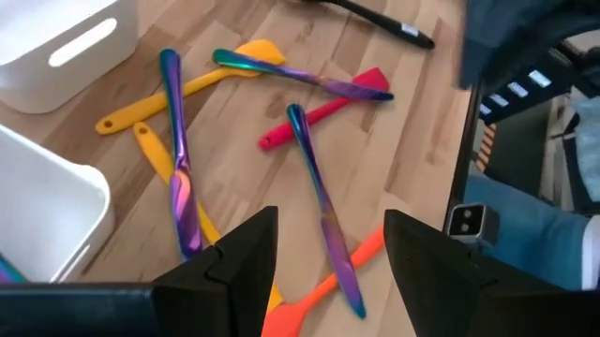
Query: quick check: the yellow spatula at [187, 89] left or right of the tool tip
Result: Left.
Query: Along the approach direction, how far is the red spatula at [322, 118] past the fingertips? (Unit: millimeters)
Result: Still 259 mm.
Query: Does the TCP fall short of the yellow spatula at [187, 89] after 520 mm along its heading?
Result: No
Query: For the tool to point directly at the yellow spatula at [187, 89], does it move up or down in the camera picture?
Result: Up, toward the yellow spatula at [187, 89].
